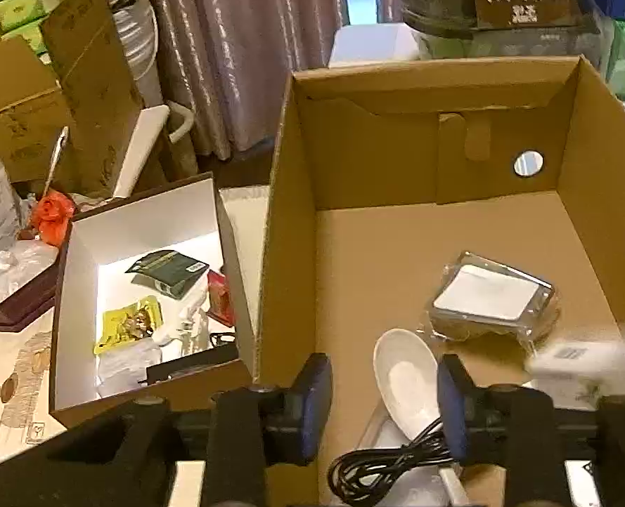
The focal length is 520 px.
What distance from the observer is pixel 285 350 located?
0.241m

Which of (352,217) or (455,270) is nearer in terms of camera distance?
(455,270)

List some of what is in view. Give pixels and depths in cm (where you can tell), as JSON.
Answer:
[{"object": "open cardboard box", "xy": [455, 157], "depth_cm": 38.3}, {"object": "blurred white carton", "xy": [581, 357]}, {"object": "coiled black cable", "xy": [384, 470]}, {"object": "white ceramic spoon", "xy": [409, 389], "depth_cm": 26.6}]

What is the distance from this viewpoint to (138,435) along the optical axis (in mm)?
84

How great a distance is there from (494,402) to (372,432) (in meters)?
0.206

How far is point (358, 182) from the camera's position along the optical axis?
0.407m

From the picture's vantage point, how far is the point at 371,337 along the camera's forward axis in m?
0.344

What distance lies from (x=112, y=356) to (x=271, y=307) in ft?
1.793

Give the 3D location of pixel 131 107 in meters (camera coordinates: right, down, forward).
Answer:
(-0.465, -0.363, 1.241)

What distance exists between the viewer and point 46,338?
757 mm

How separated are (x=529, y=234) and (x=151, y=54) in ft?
4.093

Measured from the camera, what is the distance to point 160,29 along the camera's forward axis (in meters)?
1.427

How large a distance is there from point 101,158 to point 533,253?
36.27 inches

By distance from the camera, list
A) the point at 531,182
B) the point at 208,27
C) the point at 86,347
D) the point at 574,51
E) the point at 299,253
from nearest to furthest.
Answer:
the point at 299,253
the point at 531,182
the point at 574,51
the point at 86,347
the point at 208,27

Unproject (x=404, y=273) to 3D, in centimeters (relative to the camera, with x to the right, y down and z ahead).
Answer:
(6.6, 1.5, 37.6)

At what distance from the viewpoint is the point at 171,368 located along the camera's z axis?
2.040 feet

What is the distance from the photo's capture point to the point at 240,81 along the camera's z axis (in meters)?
1.611

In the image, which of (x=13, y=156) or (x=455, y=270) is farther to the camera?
(x=13, y=156)
